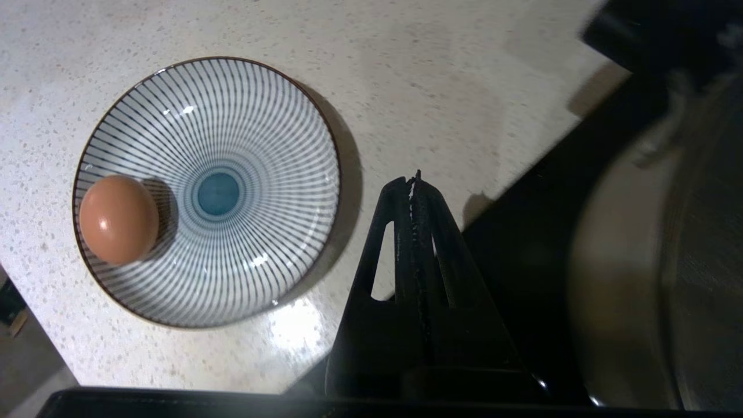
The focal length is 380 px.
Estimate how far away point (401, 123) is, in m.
0.263
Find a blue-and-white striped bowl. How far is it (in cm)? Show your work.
Position in the image: (215, 132)
Endpoints: (144, 317), (268, 67)
Size in pixels = sqrt((268 - 144)^2 + (317 - 67)^2) = 279 px
True size ≈ 18.1 cm
Depth = focal length * true size / size in pixels = 380 * 18.1 / 279 = 24.7 cm
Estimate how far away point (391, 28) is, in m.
0.275
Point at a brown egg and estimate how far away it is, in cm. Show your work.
Position in the image: (117, 206)
Endpoints: (118, 175), (118, 263)
Size in pixels = 263 - 175 = 88 px
True size ≈ 5.5 cm
Depth = focal length * true size / size in pixels = 380 * 5.5 / 88 = 23.8 cm
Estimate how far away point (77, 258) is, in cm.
26.4
